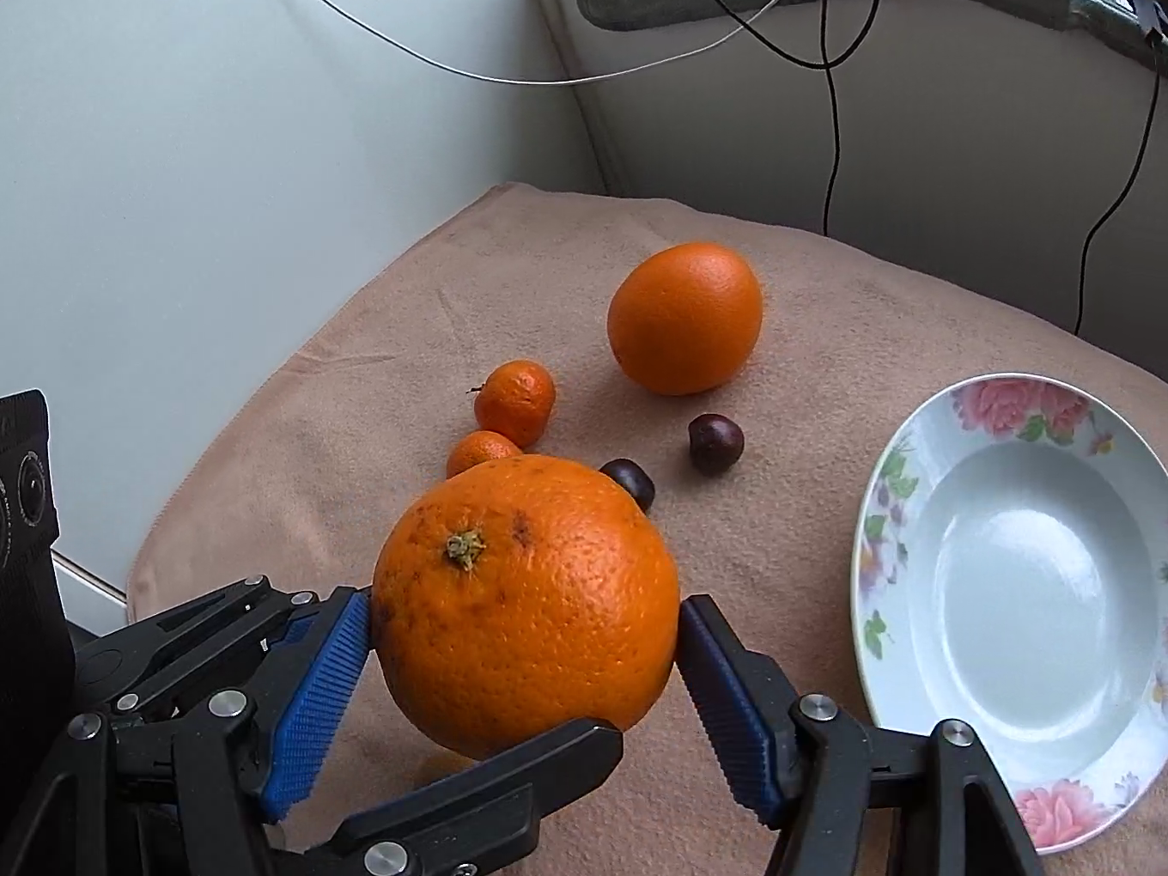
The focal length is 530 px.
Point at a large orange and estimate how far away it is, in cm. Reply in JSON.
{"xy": [525, 596], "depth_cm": 9.4}
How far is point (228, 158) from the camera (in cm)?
26.8
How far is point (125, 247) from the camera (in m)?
0.244
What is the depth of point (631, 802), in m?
0.145
